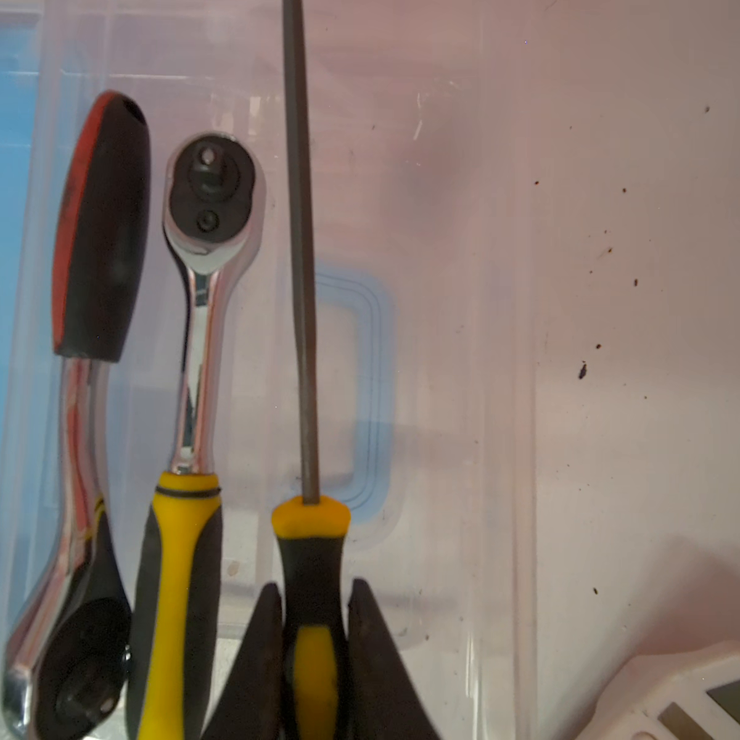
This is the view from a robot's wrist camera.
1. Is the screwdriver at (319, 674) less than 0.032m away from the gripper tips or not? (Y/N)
Y
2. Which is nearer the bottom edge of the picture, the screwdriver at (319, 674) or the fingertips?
the screwdriver at (319, 674)
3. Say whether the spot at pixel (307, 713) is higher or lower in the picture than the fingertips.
lower
